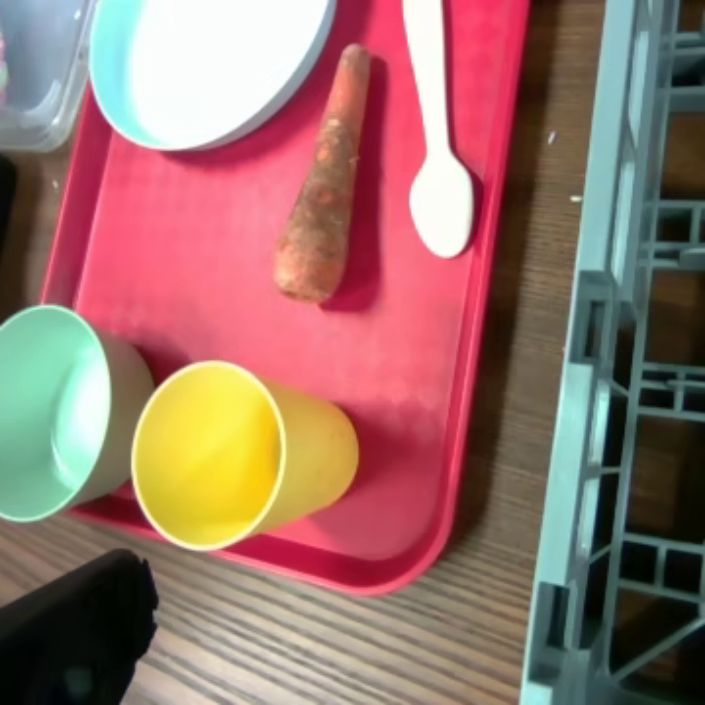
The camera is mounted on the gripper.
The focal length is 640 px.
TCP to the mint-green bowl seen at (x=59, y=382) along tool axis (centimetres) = 27.6
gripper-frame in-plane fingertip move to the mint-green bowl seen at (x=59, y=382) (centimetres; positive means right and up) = (-24.4, -11.0)
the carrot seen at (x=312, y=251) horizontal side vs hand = left
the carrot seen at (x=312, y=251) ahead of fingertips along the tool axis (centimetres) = 22.9
